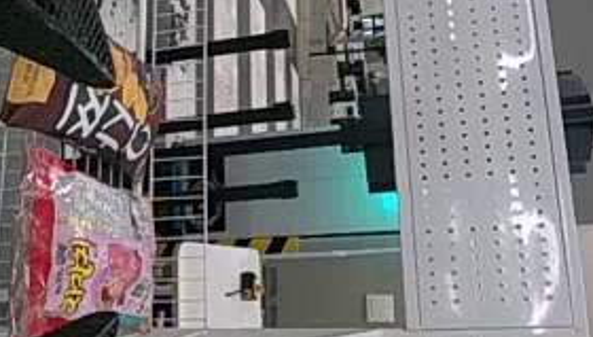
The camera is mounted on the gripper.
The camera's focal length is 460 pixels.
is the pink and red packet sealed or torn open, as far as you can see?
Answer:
it looks sealed
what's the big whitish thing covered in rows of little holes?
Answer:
a perforated metal panel
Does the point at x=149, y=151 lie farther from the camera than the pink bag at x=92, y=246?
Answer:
yes
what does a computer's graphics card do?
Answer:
it handles the work of drawing images and video for the screen.
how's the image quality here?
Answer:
it's a bit blurry and low-res, with bright glare on the shiny surfaces.
